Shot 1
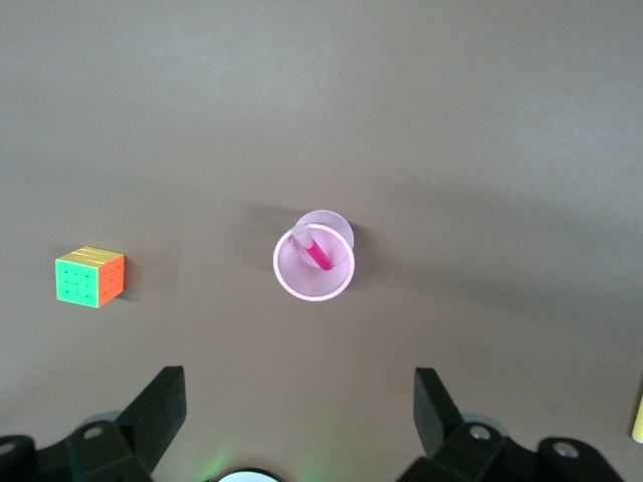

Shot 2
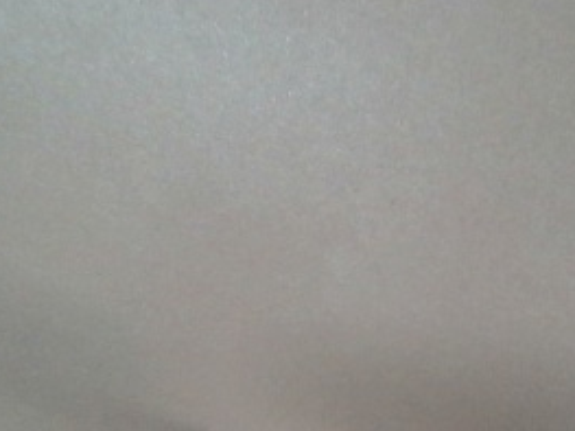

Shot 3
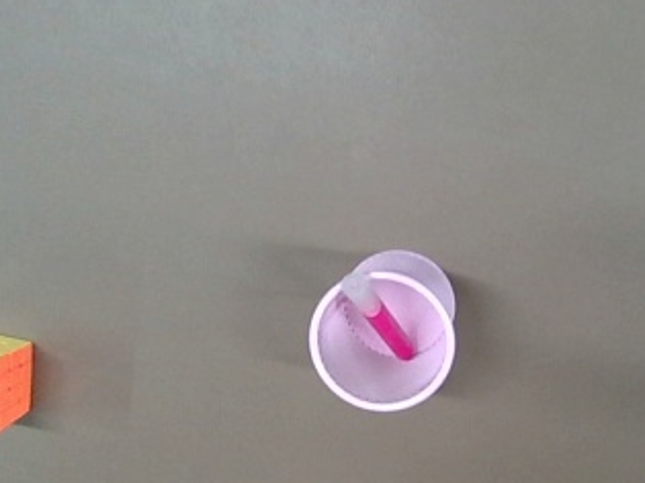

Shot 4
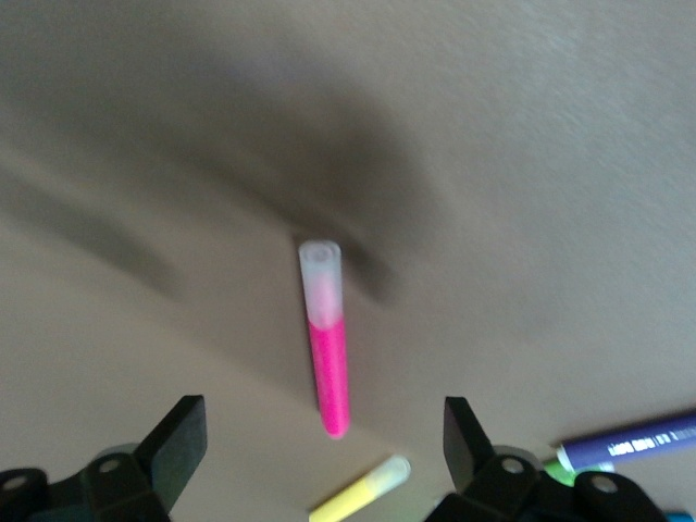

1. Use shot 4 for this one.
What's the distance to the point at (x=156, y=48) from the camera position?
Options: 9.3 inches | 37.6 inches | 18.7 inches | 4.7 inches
4.7 inches
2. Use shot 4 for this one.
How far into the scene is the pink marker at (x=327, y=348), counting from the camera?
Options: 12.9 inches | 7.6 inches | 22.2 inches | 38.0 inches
7.6 inches
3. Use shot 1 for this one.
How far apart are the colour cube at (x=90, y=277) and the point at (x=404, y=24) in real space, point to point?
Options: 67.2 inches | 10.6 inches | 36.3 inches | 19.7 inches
19.7 inches
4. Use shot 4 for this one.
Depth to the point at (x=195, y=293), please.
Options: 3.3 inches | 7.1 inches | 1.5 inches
7.1 inches
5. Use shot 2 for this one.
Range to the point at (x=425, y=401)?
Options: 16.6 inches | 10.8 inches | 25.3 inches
10.8 inches
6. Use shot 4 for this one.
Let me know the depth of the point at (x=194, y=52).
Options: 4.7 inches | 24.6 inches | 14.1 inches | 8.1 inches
4.7 inches
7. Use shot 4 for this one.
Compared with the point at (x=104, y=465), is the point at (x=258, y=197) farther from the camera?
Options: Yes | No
Yes
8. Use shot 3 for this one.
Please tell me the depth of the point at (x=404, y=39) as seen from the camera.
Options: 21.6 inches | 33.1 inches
21.6 inches
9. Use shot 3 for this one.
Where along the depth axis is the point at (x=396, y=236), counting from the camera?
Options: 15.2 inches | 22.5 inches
22.5 inches
